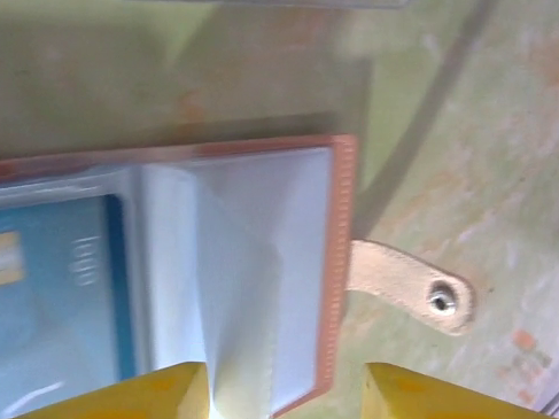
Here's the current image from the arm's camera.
How far must I translate sideways so my jaws align with the teal credit card located at x=15, y=285 in centimeters? Round it.
Close to 6 centimeters left.

